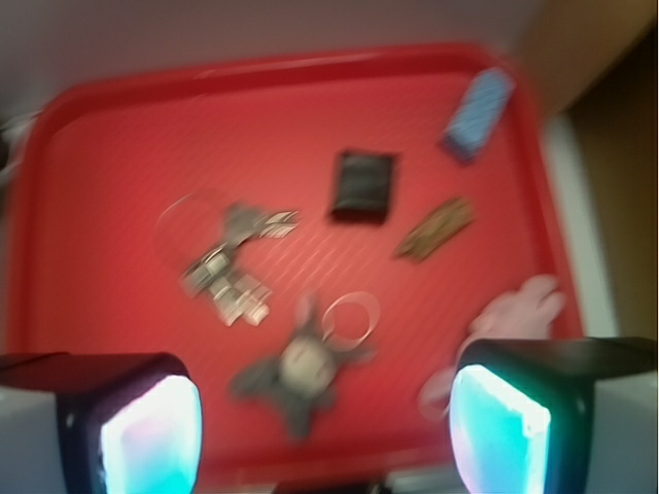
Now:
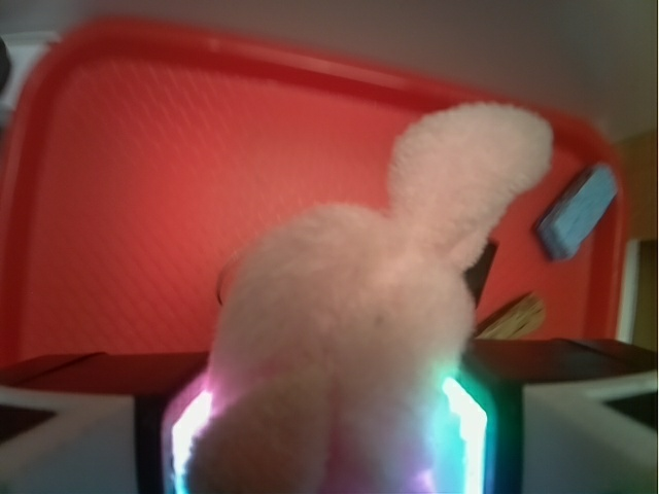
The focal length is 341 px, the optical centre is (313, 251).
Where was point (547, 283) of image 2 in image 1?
[467, 185]
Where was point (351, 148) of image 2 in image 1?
[252, 127]
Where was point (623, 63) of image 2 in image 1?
out of view
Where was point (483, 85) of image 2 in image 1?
[347, 44]
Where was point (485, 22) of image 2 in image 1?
out of view
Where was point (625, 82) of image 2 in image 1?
out of view
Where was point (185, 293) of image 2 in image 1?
[144, 274]
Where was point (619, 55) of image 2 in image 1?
out of view
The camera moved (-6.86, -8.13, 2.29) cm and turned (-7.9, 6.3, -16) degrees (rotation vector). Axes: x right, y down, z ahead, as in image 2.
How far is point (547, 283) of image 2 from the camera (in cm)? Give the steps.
Match in image 1: (467, 185)
Lens distortion: too large to triangulate
Depth ~ 24.7 cm
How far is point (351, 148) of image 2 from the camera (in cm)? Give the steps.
Match in image 1: (252, 127)
Lens distortion: small
Without the rotation = (252, 127) rotated by (7.9, -6.3, 16) degrees = (255, 49)
Parallax in y = 49 - 148 = -99 px
Pixels from centre = 49 - 251 = -202 px
Depth = (focal length * move down - pixels from centre * move ahead) / parallax = (341 * (-8.13) - (-202) * 2.29) / (-99) = (-2772.33 - (-462.58)) / (-99) = -2309.75 / (-99) = 23.3 cm
